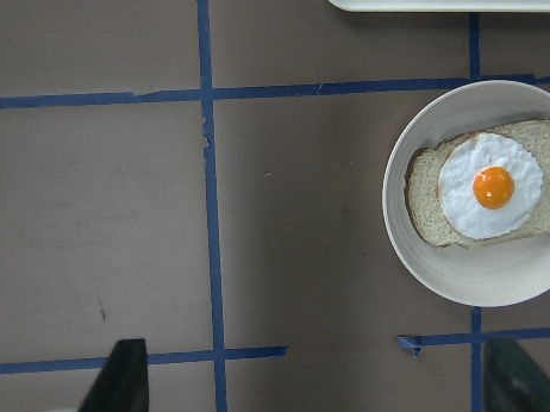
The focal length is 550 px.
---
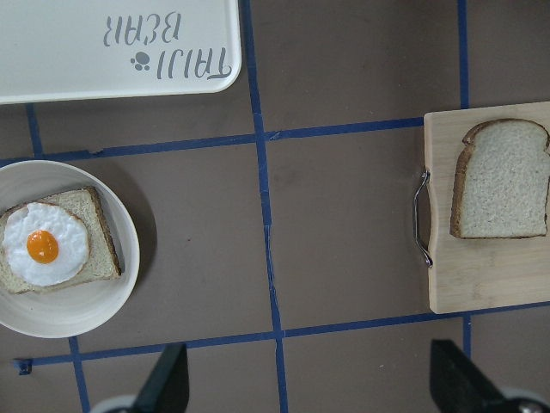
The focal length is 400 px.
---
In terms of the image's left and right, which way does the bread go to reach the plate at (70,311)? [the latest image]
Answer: Left
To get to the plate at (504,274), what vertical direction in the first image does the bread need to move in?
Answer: Down
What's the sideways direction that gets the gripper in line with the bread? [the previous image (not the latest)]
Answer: Right
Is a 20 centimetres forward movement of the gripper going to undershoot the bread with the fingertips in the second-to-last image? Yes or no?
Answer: Yes
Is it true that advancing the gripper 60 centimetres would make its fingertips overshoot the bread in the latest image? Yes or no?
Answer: Yes
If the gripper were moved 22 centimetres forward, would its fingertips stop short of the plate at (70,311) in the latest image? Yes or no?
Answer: Yes
